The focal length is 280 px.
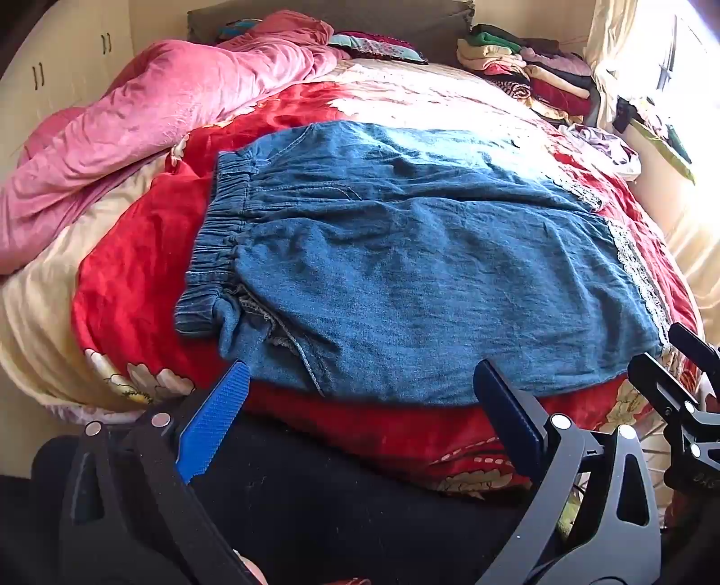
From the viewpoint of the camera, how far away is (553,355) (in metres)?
0.16

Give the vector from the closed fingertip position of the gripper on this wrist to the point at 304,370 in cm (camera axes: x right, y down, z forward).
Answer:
(-3.0, 1.1, 1.6)

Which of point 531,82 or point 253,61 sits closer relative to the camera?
point 253,61

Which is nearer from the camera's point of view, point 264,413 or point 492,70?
point 264,413

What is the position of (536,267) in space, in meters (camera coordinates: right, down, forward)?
(0.151, -0.018, 0.202)

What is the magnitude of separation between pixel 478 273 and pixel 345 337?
0.377 feet

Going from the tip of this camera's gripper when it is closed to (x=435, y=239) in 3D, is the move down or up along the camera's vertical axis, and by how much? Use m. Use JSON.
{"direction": "up", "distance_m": 0.072}

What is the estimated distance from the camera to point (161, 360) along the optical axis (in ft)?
0.51

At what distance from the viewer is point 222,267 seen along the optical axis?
0.17m

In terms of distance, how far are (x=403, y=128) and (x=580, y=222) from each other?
265 mm

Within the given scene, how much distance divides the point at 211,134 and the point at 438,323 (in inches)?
14.63

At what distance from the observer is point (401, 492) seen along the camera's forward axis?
139 mm

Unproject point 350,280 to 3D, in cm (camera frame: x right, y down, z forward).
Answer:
(-0.6, -0.5, 18.0)

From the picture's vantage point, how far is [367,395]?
0.474ft

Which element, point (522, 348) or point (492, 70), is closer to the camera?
point (522, 348)

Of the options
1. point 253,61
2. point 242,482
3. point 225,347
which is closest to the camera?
point 242,482

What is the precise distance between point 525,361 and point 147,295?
0.968ft

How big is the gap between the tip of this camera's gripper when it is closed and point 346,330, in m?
0.03

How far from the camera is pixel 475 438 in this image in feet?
0.52

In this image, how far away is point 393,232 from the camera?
202 mm

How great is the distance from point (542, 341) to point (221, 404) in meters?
0.20

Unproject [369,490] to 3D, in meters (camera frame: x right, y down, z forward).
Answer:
(0.006, 0.120, 0.132)

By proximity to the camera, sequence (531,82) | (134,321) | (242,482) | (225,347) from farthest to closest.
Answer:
(531,82) → (134,321) → (225,347) → (242,482)

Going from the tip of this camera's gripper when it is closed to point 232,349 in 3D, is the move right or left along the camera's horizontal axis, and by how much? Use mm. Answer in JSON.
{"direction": "left", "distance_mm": 72}

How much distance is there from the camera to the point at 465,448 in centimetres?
16.0

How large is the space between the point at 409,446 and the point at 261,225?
18.5cm

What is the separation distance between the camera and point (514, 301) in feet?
0.61
